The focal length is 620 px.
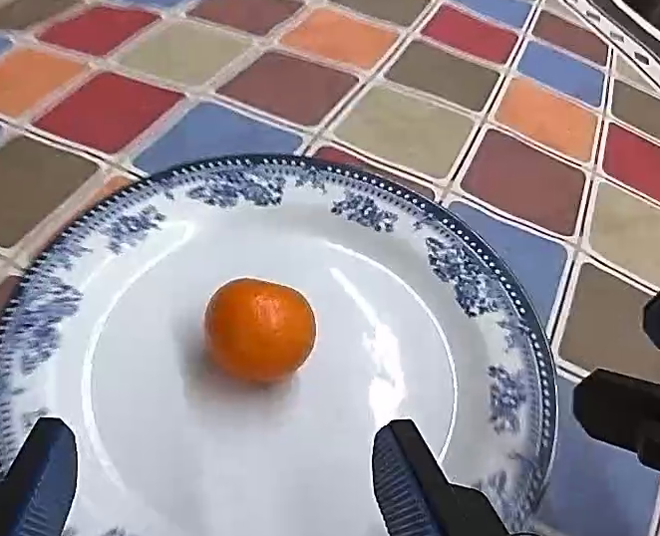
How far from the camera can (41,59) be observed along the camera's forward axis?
0.355 m

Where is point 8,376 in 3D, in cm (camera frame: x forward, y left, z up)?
(20.0, 11.6, -4.0)

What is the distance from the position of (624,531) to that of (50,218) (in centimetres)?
28.7

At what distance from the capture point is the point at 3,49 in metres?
0.361

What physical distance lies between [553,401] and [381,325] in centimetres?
7.7

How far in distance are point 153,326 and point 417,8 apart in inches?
13.77

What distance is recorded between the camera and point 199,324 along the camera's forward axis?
238 mm

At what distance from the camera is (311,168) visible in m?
0.290

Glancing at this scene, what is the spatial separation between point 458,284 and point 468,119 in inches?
5.60

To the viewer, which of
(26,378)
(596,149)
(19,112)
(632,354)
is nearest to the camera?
(26,378)

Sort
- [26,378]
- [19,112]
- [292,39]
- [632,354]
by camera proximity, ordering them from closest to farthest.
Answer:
1. [26,378]
2. [632,354]
3. [19,112]
4. [292,39]

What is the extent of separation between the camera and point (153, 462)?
0.198m

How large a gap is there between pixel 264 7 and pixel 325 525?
0.365 m

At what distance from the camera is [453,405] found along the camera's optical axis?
230mm

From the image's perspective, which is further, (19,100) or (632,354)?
(19,100)

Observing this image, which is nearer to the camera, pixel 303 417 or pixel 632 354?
pixel 303 417

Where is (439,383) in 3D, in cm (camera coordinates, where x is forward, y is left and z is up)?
(23.6, -4.4, -4.5)

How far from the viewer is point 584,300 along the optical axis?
280mm

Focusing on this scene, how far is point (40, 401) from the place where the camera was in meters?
0.199

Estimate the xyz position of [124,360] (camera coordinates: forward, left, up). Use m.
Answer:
(0.222, 0.078, -0.035)

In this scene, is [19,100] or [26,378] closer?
[26,378]

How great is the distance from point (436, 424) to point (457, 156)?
6.51 inches

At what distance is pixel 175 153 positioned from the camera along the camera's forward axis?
30.6 centimetres
